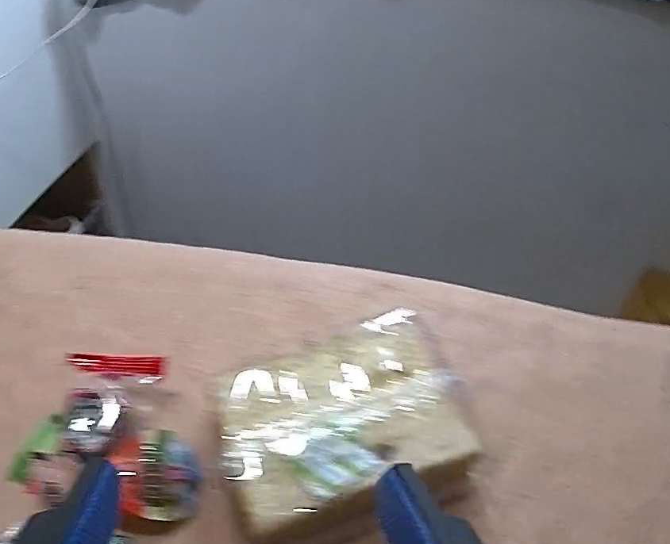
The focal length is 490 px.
depth at the point at 260,171: 76.4cm
camera-to-point at 340,97 distance: 65.7cm
distant one of the point at 63,21, the point at 583,369: the point at 63,21
nearer the camera, the point at 578,336 or the point at 40,9: the point at 578,336
